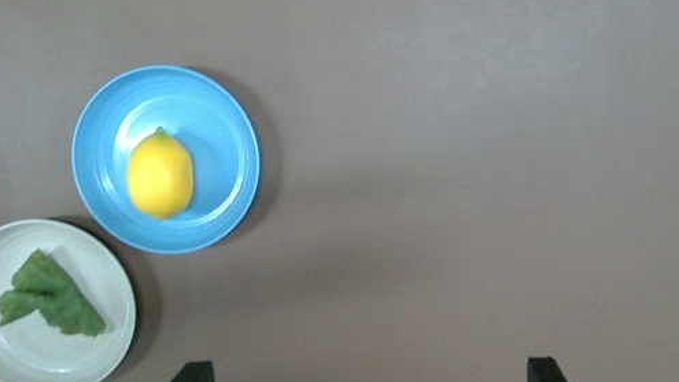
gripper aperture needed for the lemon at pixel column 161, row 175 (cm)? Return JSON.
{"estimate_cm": 7.3}
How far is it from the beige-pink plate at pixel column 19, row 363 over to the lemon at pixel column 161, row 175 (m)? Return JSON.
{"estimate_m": 0.302}
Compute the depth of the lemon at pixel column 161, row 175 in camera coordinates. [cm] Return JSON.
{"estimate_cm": 51.6}
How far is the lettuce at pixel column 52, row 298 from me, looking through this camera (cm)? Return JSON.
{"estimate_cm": 58.2}
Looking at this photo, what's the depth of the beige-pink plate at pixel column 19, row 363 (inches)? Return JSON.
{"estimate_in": 23.5}
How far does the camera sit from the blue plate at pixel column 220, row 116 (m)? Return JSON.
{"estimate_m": 0.565}
